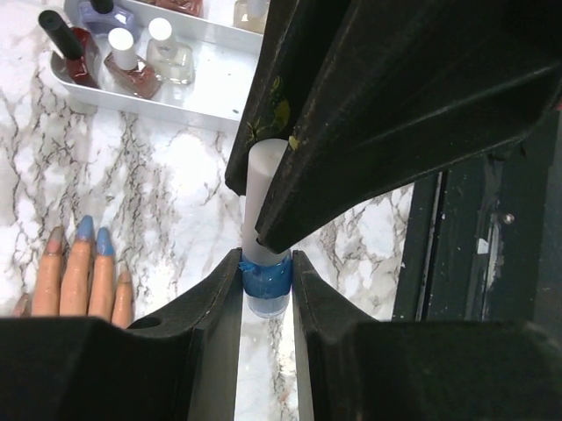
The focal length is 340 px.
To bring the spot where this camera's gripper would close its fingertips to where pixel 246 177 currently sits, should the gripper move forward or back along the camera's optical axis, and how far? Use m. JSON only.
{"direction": "back", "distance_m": 0.048}

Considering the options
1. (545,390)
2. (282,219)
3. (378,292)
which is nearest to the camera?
(545,390)

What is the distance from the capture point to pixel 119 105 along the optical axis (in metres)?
0.281

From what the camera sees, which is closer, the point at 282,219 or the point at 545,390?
the point at 545,390

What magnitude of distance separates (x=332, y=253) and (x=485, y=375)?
29.6 centimetres

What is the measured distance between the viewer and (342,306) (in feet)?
0.284

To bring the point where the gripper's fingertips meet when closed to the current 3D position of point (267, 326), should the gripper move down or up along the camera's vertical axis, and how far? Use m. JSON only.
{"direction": "down", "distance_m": 0.082}

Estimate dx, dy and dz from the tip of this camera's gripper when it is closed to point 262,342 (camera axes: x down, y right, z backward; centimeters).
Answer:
(9.5, -1.2, -15.7)

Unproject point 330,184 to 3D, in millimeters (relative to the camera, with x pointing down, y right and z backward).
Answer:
(-7, 11, -83)

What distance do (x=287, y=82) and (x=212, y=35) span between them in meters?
0.257

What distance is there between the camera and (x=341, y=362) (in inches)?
1.83

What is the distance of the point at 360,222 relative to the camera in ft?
1.090

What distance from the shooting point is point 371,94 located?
0.204 ft

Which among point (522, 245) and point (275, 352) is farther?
point (522, 245)

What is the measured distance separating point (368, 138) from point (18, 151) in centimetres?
31.0

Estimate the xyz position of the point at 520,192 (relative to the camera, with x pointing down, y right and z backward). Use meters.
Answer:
(-0.024, 0.258, -0.370)

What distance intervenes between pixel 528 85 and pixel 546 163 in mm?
385

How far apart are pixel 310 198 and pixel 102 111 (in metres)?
0.275

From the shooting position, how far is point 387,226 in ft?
1.109

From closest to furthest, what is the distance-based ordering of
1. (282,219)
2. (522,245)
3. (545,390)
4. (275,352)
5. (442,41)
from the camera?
1. (545,390)
2. (442,41)
3. (282,219)
4. (275,352)
5. (522,245)

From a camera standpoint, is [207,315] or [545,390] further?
[207,315]

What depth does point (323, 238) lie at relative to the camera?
32.4 centimetres

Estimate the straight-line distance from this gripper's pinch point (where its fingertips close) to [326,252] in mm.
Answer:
181

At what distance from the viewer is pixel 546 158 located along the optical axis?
1.248 feet

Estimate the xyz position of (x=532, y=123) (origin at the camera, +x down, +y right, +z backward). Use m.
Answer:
(-0.023, 0.062, -0.085)

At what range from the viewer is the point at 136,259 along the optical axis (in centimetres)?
28.9

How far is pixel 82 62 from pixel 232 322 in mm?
255
